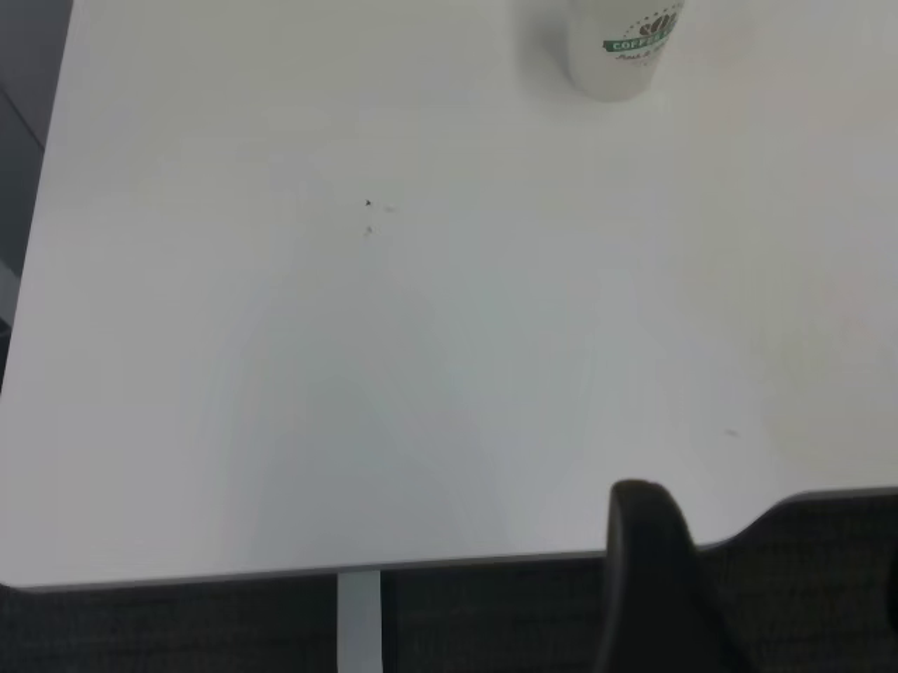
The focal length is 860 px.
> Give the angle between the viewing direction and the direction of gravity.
About 26 degrees.
